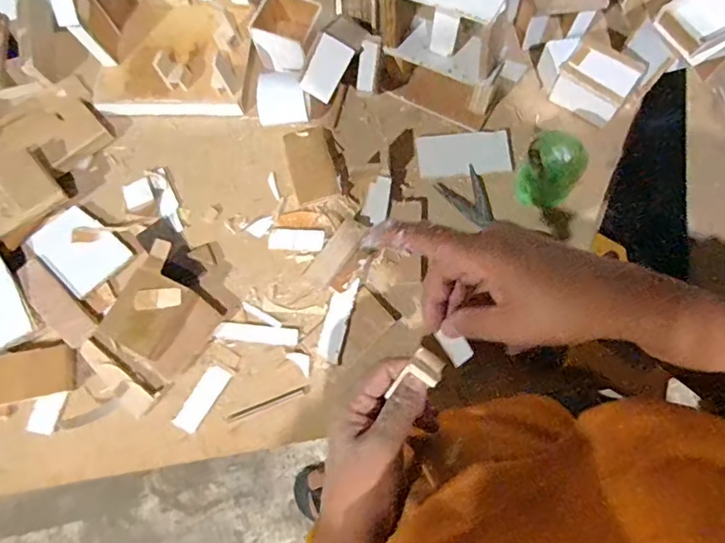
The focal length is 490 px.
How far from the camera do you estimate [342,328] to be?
491mm

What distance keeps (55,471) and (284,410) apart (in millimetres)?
219

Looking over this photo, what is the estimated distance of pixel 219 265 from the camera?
52.6 centimetres

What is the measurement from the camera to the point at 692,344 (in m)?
0.269

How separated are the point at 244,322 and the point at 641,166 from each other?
1.470 ft

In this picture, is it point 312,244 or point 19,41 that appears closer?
point 312,244

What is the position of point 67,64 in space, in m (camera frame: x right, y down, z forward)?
(-0.364, -0.258, 0.617)

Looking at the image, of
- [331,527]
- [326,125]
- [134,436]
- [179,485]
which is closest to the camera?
[331,527]

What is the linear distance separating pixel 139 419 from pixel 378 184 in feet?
1.071

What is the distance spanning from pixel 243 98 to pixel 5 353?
0.351 metres

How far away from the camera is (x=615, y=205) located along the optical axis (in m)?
0.502

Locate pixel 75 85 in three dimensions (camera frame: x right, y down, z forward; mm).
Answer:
(-345, -226, 603)

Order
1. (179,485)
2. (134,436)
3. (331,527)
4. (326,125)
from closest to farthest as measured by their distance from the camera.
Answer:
(331,527), (134,436), (326,125), (179,485)

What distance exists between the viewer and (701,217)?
1.636 ft

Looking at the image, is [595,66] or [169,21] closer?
[595,66]

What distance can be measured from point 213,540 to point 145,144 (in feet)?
3.407

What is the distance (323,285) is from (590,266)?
0.893 ft

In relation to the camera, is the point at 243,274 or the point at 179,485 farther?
the point at 179,485

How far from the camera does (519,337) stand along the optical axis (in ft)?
0.956

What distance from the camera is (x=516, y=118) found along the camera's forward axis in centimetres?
54.6

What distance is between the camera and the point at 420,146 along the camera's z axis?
0.542 m

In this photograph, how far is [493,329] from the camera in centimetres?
30.2

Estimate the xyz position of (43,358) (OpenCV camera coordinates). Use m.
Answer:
(-0.304, 0.082, 0.495)
